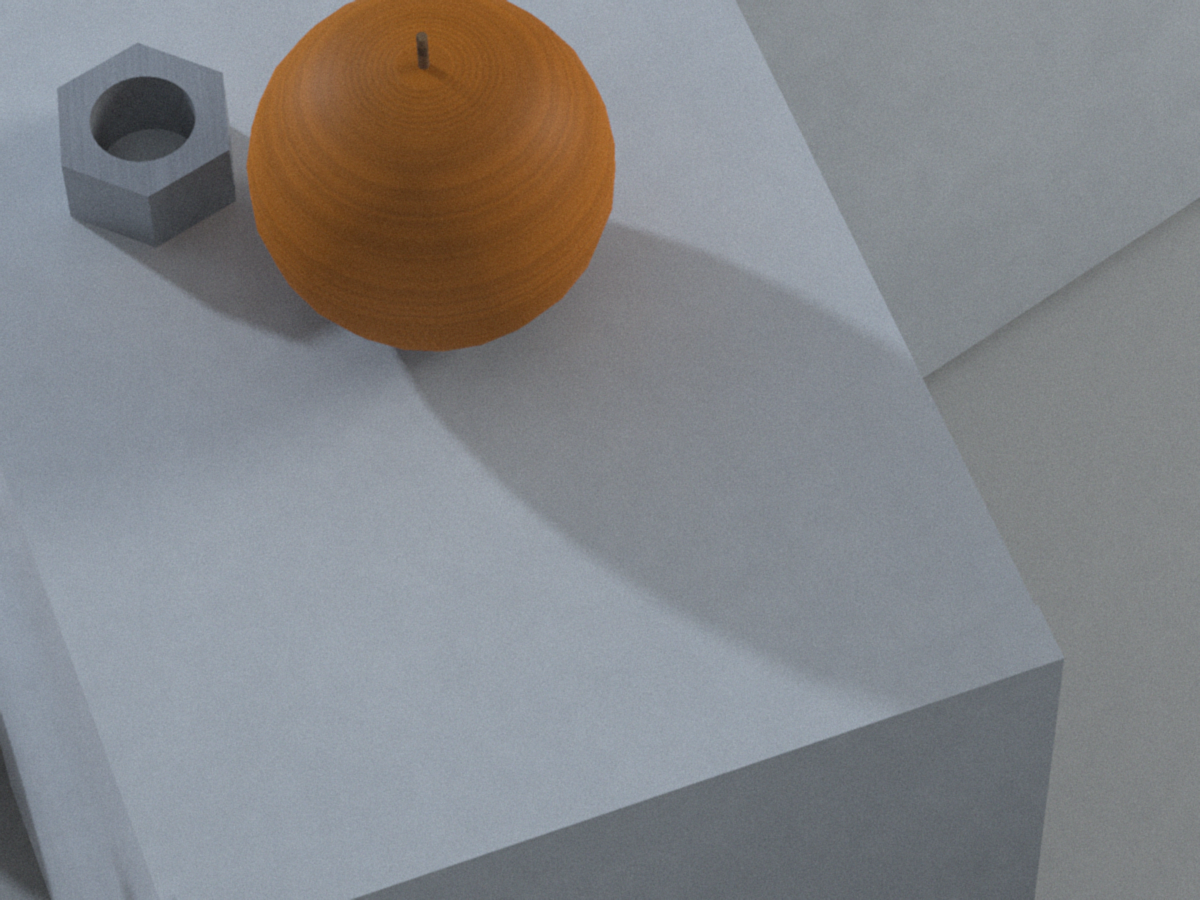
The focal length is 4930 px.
* **the spot at (819,879) depth (from camera):** 44 inches
* **the nut at (134,106) depth (from camera):** 45 inches
* **camera range to the spot at (773,427):** 44 inches
* **farther from camera (the spot at (310,690) vs the spot at (1137,138)):** the spot at (1137,138)
* **the spot at (114,648) depth (from camera):** 43 inches
* **camera depth of the spot at (866,840):** 44 inches
